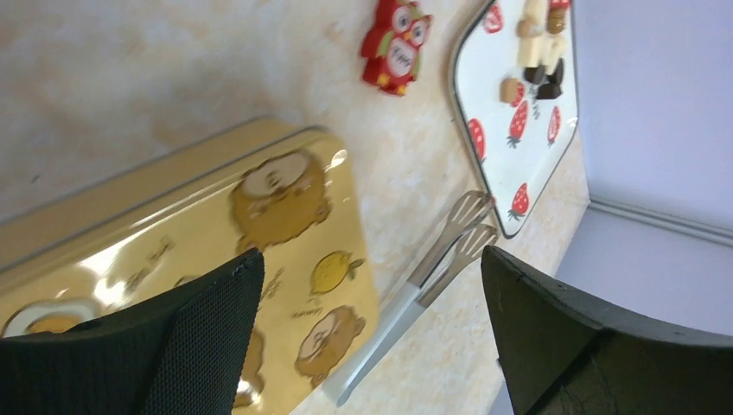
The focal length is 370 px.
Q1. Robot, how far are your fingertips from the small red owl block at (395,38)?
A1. 8.0 inches away.

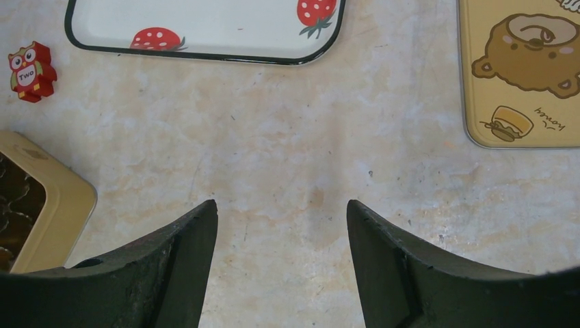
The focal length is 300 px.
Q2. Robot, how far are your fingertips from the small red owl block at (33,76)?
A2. 16.6 inches away.

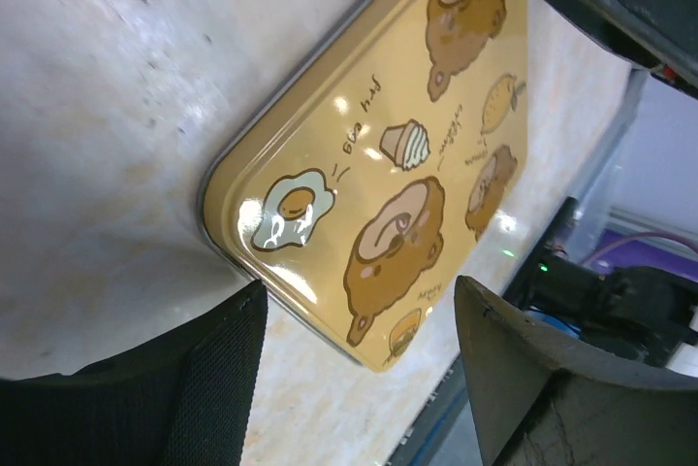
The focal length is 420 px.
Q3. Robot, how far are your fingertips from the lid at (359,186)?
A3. 1.5 inches away.

